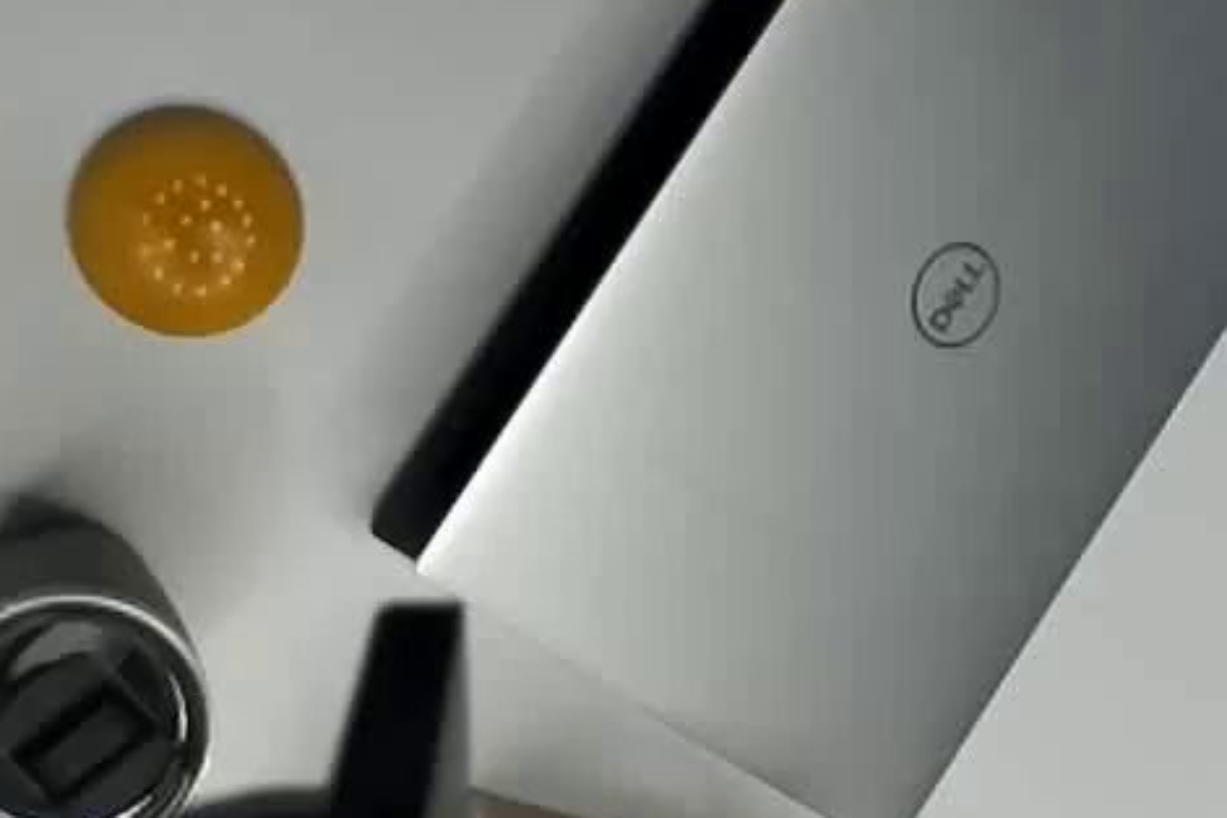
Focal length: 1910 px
the orange-yellow dotted ball_width (cm): 6.9
estimated depth of the orange-yellow dotted ball (cm): 58.2
